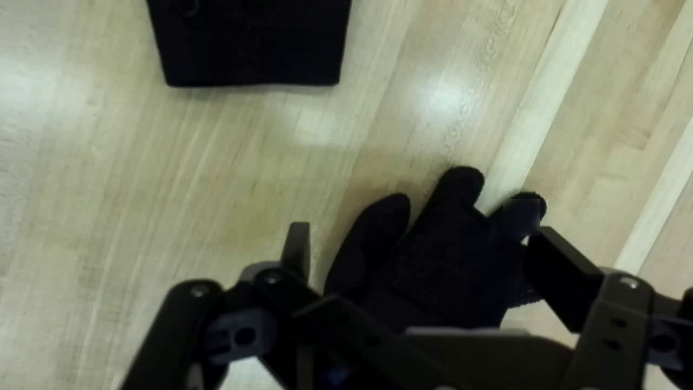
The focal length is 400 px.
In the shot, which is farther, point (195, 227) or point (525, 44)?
point (525, 44)

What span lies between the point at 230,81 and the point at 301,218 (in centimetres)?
7.4

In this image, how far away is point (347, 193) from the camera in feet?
0.673

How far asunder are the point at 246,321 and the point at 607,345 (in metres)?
0.086

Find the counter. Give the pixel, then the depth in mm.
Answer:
[162,179], 176 mm

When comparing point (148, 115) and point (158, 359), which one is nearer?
point (158, 359)

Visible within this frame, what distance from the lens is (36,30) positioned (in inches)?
5.82

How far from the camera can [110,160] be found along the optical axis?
0.167 meters

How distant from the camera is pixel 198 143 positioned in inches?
6.94

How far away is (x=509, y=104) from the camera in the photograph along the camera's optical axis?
22.0 cm

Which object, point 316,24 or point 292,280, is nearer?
point 292,280

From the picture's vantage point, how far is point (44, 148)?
0.521ft

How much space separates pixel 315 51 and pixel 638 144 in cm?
22.2

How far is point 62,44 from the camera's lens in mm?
151

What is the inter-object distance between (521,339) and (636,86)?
227 mm

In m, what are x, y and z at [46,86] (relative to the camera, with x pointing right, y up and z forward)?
(-0.116, 0.042, 0.153)

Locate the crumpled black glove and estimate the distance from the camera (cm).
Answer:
[455, 266], 20.7 cm

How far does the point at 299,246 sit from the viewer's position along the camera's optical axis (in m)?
0.133

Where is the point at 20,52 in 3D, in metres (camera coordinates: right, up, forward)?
(-0.122, 0.053, 0.148)
